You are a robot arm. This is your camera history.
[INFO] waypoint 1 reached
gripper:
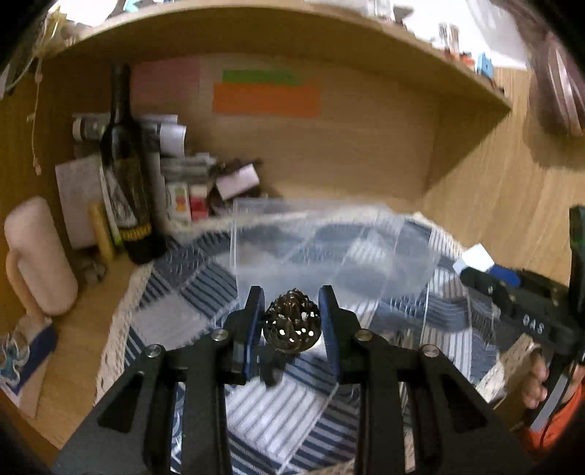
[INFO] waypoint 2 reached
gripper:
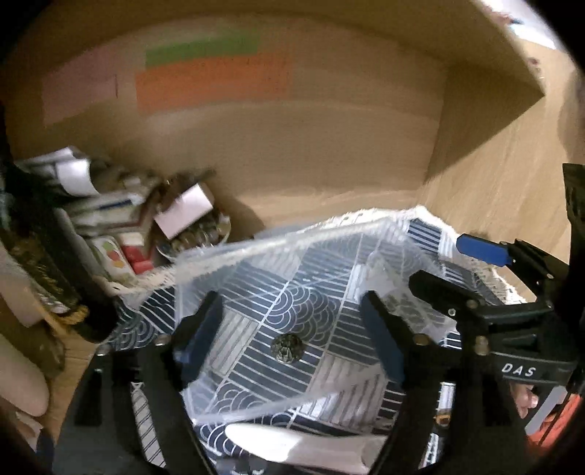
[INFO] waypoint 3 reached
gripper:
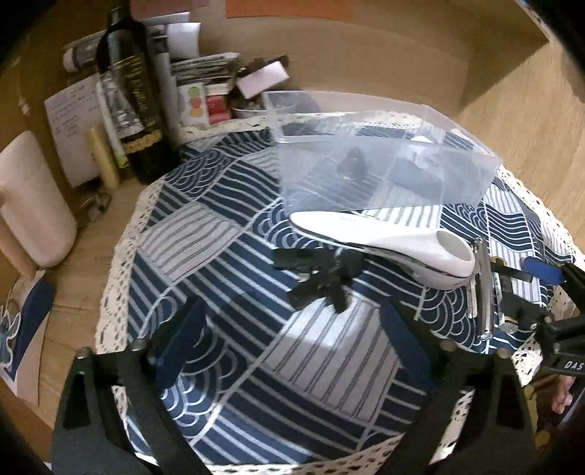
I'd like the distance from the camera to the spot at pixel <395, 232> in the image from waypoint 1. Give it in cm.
33.9
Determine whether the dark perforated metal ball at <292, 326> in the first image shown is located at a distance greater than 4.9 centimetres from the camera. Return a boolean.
True
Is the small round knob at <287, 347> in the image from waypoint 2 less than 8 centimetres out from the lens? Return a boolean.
False
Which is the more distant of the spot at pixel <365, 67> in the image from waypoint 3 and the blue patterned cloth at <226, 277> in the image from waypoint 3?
spot at pixel <365, 67> in the image from waypoint 3
